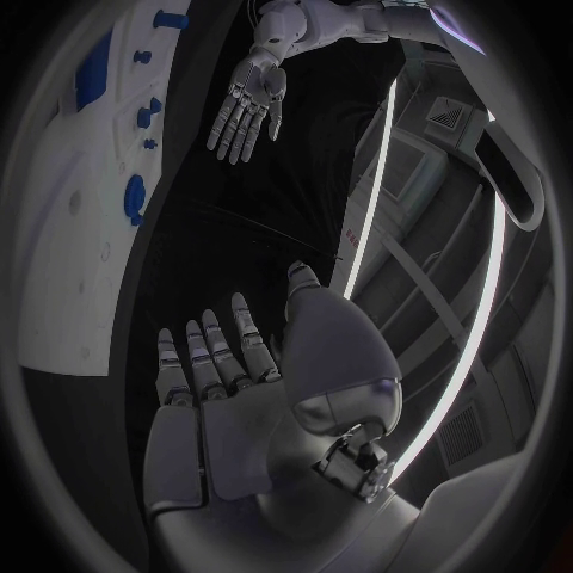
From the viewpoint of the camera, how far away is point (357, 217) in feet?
7.467

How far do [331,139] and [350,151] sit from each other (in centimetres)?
22.2

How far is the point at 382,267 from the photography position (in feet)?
6.742

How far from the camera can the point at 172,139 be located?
12.31 inches

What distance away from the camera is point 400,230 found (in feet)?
5.462

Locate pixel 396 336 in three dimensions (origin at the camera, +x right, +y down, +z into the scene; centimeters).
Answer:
(161.7, 56.4, 190.3)

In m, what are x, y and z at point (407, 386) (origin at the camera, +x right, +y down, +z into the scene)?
(1.821, 1.166, 1.755)

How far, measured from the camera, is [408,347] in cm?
171.7

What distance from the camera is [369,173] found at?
210.8 cm

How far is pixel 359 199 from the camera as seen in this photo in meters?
2.241

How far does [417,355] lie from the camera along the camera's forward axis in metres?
1.623

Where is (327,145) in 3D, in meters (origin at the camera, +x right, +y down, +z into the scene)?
(0.295, -0.740, 0.876)

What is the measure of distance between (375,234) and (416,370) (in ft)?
5.438

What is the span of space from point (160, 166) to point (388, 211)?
2.330 metres

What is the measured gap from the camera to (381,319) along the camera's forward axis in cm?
202.7
